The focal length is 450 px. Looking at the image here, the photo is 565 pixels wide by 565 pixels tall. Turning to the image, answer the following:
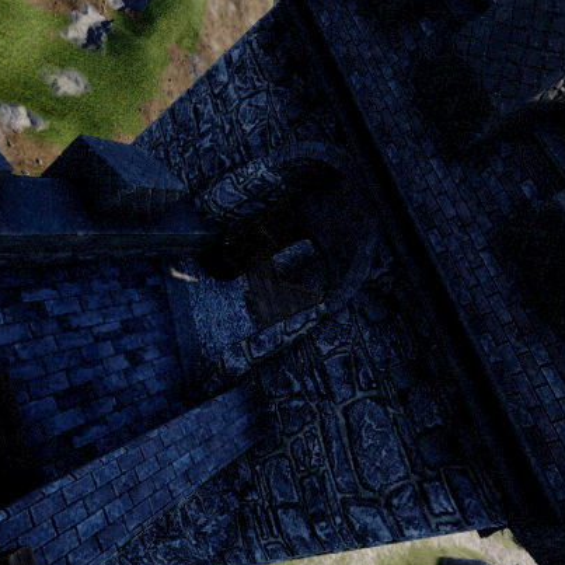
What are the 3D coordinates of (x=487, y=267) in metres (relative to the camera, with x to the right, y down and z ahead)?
(2.49, -0.20, 5.67)

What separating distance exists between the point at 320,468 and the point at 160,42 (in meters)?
32.4

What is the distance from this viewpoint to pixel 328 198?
29.6 ft

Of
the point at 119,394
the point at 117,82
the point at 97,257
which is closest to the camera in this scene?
the point at 119,394

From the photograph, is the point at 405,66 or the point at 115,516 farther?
the point at 405,66

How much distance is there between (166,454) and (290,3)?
803 cm

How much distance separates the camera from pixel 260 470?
7.67 metres

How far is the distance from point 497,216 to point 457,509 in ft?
12.3

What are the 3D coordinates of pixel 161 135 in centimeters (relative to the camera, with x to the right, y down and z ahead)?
(-294, -357, 1054)

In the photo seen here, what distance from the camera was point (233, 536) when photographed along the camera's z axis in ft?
25.6

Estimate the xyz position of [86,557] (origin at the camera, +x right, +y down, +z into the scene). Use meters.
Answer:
(-2.07, 2.87, 4.68)

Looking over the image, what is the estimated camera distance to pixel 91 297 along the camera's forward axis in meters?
7.38

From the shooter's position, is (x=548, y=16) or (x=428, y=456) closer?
(x=548, y=16)

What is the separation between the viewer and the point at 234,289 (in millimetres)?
10850

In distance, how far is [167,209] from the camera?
838 cm

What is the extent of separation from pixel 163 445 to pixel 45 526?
5.81ft

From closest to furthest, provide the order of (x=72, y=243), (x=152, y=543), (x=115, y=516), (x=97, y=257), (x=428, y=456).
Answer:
(x=115, y=516)
(x=428, y=456)
(x=72, y=243)
(x=97, y=257)
(x=152, y=543)

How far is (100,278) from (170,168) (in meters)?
3.61

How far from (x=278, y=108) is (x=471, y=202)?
436cm

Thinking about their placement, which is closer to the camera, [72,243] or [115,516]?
[115,516]

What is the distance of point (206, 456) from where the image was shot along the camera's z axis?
6.58 meters

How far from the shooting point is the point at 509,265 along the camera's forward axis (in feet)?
18.1

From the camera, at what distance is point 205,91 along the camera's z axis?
32.4 feet
